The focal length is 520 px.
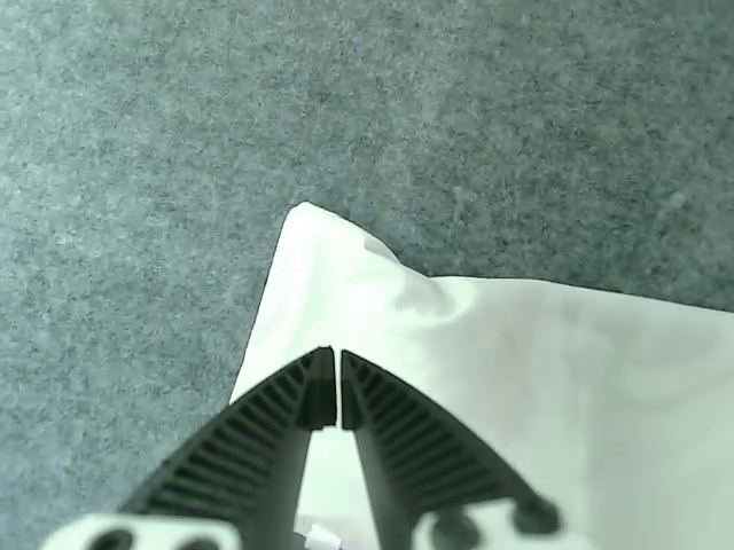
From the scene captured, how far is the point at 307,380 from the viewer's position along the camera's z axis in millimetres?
114

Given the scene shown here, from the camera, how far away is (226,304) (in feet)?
0.78

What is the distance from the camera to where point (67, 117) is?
254mm

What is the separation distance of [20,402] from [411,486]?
0.22 meters

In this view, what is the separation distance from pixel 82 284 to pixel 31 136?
0.261ft

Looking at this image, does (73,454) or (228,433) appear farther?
(73,454)

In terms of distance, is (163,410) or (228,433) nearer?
(228,433)

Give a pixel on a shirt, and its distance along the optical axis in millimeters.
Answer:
(516, 379), 230 millimeters

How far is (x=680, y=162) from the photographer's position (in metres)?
0.25

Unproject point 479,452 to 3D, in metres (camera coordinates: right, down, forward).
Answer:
(0.020, 0.031, 0.090)

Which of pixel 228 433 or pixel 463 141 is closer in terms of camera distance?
pixel 228 433

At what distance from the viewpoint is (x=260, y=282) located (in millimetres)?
239

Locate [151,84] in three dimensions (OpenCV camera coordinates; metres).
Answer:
(-0.105, -0.095, 0.256)

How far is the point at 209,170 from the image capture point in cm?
24.9

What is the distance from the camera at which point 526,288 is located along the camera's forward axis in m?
0.24

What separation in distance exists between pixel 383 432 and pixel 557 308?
0.531 feet

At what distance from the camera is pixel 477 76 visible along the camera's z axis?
0.834 feet

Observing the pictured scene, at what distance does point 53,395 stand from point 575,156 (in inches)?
10.41
